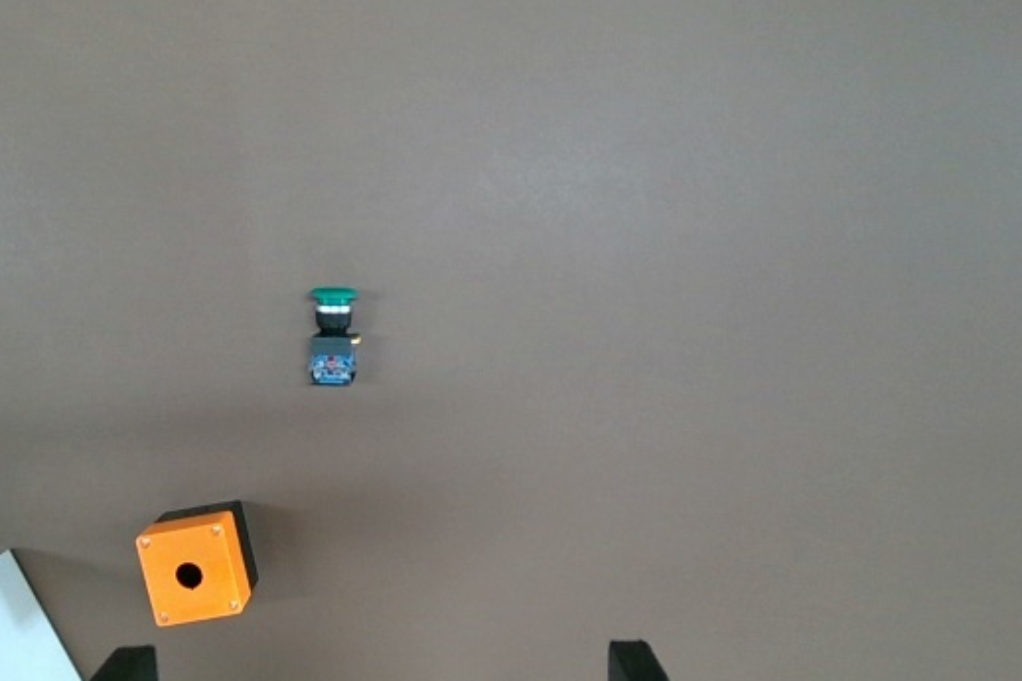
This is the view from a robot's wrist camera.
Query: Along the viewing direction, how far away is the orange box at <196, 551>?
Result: It's about 24.1 inches away.
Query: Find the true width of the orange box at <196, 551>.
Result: 3.4 inches wide.
